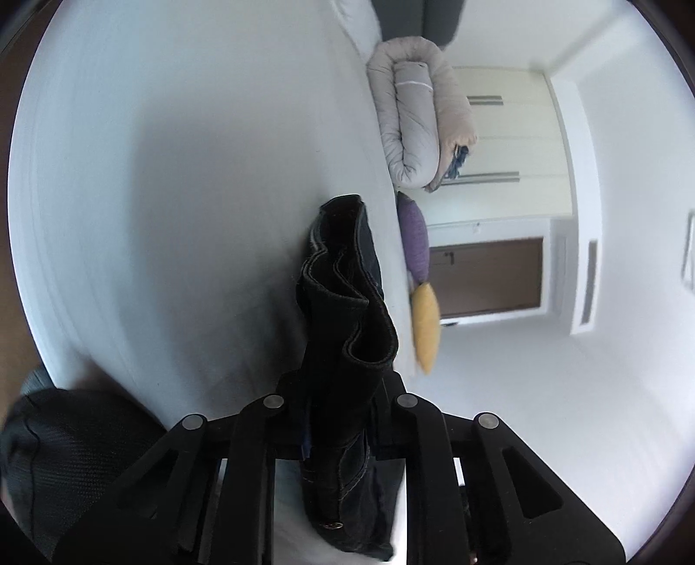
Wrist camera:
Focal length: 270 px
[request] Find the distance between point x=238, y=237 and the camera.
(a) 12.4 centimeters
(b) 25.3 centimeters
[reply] (a)
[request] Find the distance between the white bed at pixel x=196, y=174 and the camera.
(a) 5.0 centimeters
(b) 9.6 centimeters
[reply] (b)
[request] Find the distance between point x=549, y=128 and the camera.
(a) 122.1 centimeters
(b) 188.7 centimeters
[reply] (b)
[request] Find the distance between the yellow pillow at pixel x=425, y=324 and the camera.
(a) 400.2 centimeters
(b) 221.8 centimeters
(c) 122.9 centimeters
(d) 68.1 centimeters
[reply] (c)
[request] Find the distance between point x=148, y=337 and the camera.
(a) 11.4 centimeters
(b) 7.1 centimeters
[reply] (b)
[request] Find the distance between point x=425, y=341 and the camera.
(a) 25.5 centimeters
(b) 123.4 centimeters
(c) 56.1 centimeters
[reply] (b)
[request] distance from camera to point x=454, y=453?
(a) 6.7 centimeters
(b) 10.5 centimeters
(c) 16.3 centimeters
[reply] (a)
